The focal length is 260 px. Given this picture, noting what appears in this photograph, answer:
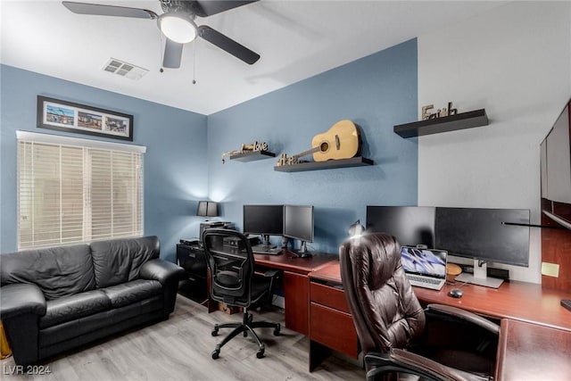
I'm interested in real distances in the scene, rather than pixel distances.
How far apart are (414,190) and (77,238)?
3.84 metres

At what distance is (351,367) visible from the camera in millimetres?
2109

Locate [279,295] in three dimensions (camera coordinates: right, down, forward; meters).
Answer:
(-0.07, 1.30, 3.23)

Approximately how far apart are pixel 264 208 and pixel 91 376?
2087mm

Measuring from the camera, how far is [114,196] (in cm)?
350

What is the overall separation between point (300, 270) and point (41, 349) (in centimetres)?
220

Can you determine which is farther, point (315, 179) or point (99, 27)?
point (315, 179)

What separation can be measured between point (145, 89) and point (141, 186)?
4.30 feet

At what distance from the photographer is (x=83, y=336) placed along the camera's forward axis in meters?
2.35

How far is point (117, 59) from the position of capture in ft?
8.65

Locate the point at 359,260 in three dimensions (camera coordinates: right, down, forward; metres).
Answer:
(0.37, 0.35, 1.31)

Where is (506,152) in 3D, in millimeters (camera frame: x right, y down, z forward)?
(1601, -278, 1892)

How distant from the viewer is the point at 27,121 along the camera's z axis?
285 cm

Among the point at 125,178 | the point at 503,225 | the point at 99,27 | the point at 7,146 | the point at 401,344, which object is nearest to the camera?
the point at 401,344

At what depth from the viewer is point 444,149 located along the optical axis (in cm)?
215

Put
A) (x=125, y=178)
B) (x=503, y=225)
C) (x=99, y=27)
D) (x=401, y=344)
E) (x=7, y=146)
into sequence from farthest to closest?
(x=125, y=178)
(x=7, y=146)
(x=99, y=27)
(x=503, y=225)
(x=401, y=344)

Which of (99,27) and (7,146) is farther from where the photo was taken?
(7,146)

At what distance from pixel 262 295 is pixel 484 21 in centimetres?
284

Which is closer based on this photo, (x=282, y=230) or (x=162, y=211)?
(x=282, y=230)

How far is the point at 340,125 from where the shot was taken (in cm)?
266

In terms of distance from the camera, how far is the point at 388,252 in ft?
4.87

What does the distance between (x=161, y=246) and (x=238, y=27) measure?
3131 millimetres

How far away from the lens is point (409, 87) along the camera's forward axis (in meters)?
2.34
